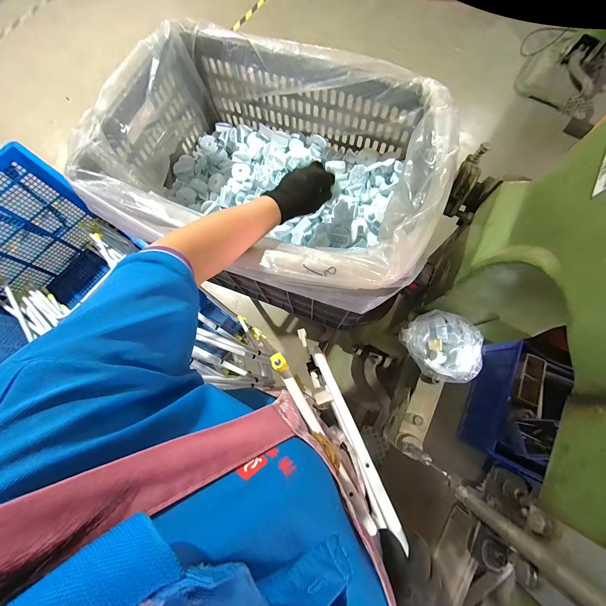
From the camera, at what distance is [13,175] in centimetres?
108.1

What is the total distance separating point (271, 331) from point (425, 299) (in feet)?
3.42

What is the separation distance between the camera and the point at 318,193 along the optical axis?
459 millimetres

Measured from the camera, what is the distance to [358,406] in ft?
4.32

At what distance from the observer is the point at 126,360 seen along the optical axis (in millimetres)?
197

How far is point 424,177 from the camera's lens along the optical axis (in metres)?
0.44

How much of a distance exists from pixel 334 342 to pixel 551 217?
1.16 metres

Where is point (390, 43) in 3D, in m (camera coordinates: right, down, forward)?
(0.634, -1.885, 1.906)

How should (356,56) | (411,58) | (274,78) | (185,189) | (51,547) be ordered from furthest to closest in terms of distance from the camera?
(411,58), (185,189), (274,78), (356,56), (51,547)

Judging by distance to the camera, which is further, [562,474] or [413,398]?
[413,398]

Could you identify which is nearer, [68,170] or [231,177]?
[68,170]

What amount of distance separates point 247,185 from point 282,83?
0.23 m

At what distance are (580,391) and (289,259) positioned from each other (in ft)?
1.05

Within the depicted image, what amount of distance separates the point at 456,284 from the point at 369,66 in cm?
45.1

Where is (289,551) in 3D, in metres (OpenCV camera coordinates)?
(-0.009, 0.165, 0.174)

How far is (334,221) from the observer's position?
55.6cm

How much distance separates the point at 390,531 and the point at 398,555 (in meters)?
0.03

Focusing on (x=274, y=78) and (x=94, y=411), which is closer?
(x=94, y=411)

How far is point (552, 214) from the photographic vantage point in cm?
29.4

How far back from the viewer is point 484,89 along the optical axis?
1823 mm

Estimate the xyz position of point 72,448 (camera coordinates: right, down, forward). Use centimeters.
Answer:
(-12.4, 7.8, 14.1)

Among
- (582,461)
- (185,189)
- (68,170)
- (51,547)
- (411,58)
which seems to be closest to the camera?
(51,547)

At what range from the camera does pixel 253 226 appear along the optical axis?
1.228ft
